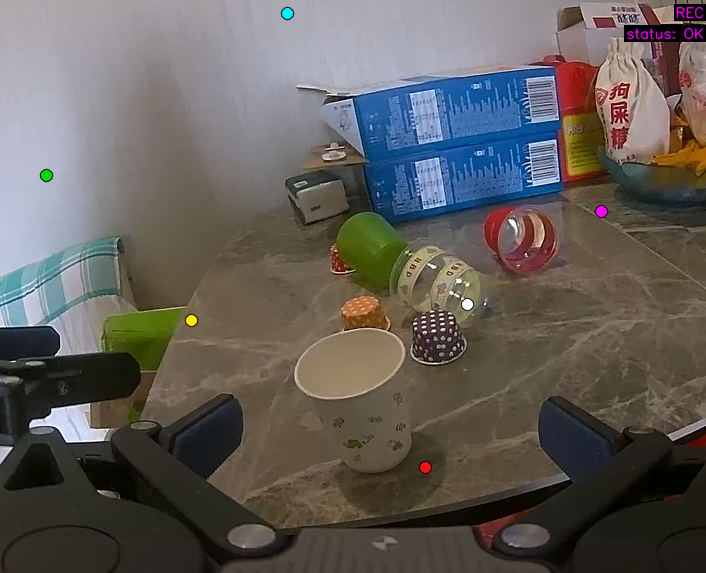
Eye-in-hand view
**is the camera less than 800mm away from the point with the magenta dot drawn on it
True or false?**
True.

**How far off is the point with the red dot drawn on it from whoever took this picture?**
295mm.

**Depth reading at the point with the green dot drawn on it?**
893mm.

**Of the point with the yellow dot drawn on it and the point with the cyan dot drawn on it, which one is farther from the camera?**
The point with the cyan dot drawn on it.

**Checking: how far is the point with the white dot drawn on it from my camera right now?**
412mm.

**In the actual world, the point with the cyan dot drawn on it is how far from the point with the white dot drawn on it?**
710mm.

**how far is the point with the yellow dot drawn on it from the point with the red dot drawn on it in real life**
406mm.

